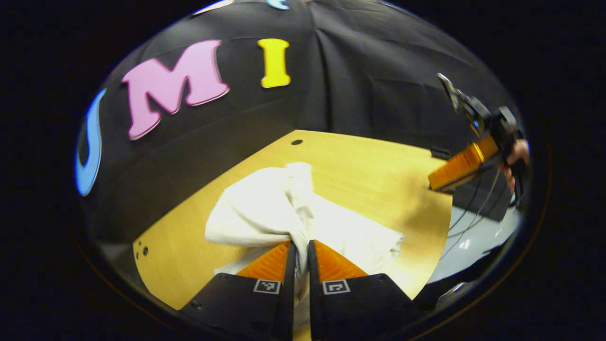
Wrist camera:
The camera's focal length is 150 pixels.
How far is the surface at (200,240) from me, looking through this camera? Approx. 263 millimetres
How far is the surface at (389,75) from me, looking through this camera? Approx. 511 millimetres
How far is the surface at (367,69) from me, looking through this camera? Approx. 541 millimetres
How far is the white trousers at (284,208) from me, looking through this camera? Approx. 133 millimetres
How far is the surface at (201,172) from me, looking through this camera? Approx. 419 millimetres
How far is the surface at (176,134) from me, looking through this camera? Approx. 315 millimetres
